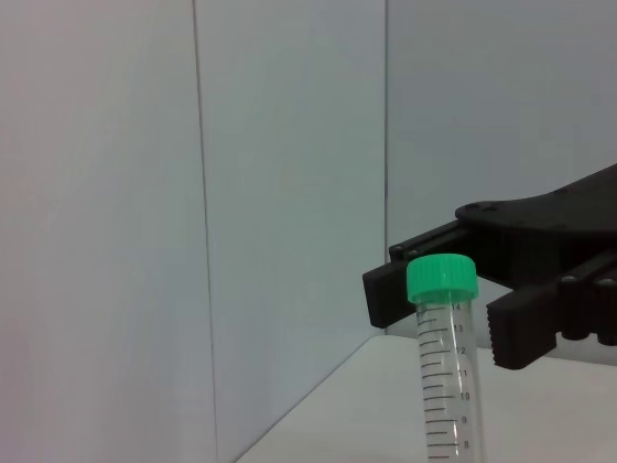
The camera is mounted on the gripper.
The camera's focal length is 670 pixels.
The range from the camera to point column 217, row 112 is 18.8 inches.
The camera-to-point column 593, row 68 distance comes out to 27.4 inches.
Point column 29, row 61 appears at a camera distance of 12.9 inches.
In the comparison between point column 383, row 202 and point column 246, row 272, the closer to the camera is point column 246, row 272.
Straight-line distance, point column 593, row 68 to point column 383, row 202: 10.5 inches.
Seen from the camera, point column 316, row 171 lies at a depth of 25.0 inches.
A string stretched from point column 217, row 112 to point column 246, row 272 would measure 5.2 inches.
